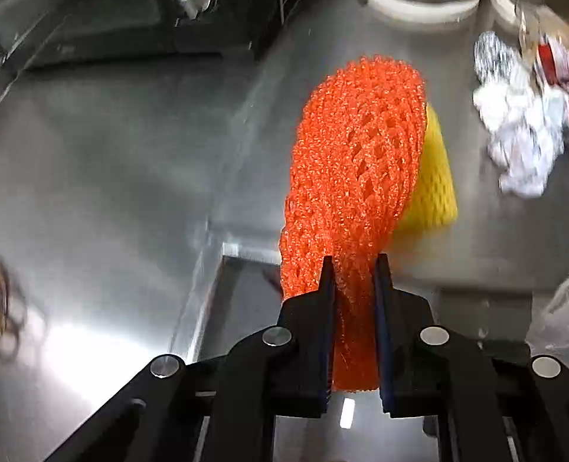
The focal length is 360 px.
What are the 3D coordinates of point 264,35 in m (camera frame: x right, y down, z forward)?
(-0.028, -0.201, 0.341)

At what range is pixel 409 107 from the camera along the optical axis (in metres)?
0.131

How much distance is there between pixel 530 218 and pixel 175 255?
26.9 centimetres

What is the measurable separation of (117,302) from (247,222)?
126 millimetres

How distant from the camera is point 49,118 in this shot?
404 mm

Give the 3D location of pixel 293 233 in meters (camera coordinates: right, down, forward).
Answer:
(0.003, 0.001, 0.120)

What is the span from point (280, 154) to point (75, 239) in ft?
0.692

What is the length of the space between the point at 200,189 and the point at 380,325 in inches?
9.28

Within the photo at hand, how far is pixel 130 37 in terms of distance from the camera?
0.354m

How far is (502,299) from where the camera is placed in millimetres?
208

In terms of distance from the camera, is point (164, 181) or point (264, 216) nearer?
point (264, 216)

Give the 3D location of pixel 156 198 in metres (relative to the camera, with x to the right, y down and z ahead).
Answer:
(-0.112, -0.025, 0.301)

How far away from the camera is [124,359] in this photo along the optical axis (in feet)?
0.808

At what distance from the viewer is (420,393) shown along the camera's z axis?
6.5 cm

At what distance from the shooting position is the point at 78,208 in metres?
0.319

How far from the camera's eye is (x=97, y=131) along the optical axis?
1.187 feet

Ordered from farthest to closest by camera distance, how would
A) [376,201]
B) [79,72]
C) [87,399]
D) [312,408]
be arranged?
[79,72] → [87,399] → [376,201] → [312,408]

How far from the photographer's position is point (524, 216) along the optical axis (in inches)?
8.82

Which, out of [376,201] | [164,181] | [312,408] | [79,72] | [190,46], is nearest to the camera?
[312,408]

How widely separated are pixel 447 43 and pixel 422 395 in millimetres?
365

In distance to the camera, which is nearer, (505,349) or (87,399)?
(505,349)

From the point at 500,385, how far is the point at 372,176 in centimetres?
7.9

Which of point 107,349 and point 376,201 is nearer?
point 376,201
